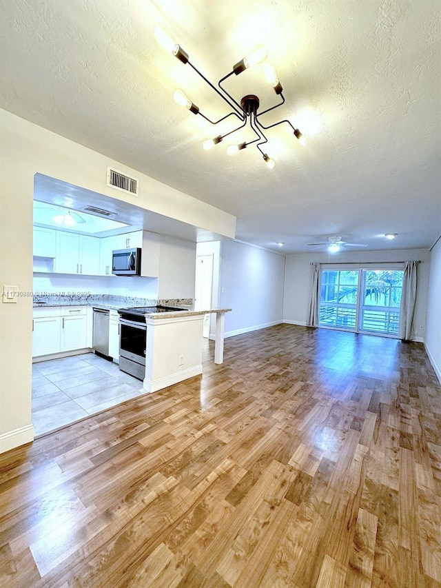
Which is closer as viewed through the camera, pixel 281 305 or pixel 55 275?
pixel 55 275

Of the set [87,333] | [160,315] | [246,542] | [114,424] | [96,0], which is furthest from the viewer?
[87,333]

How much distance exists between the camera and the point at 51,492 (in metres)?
1.59

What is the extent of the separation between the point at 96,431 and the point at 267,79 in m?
2.92

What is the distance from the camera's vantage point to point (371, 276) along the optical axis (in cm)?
769

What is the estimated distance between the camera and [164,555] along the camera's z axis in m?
1.25

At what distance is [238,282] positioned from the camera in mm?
6676

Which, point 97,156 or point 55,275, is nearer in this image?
point 97,156

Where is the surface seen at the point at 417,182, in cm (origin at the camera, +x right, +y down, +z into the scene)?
(212, -120, 263)

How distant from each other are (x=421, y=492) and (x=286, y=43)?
291cm

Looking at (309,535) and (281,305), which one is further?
(281,305)

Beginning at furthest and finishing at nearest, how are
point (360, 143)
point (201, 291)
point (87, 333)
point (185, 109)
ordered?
1. point (201, 291)
2. point (87, 333)
3. point (360, 143)
4. point (185, 109)

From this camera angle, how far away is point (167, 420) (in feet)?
8.13

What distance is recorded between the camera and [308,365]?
14.7 ft

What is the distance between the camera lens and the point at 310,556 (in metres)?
1.28

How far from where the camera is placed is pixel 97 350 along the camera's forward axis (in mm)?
4387

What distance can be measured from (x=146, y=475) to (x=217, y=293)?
14.6 ft

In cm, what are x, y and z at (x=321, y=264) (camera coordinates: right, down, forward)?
(343, -101, 832)

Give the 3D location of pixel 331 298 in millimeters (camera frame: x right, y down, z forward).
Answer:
(3802, 165, 8367)

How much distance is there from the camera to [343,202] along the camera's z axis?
337 cm

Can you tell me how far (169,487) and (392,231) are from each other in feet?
18.1

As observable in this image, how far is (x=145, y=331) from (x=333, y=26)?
314cm

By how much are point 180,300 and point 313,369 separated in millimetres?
2734
